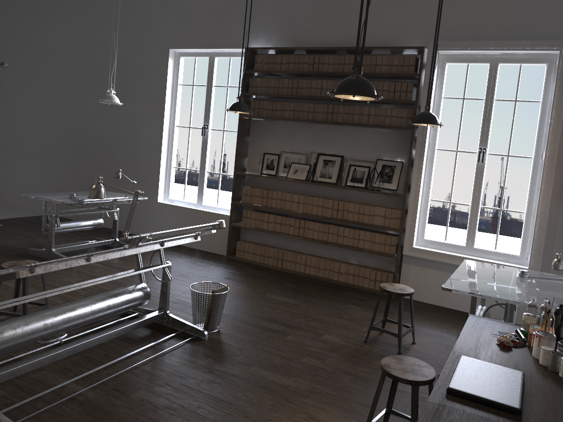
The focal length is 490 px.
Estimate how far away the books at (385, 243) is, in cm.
610.7
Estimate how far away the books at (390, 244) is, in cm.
607.4
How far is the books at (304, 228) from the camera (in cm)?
661.9
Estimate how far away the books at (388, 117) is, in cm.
602.4
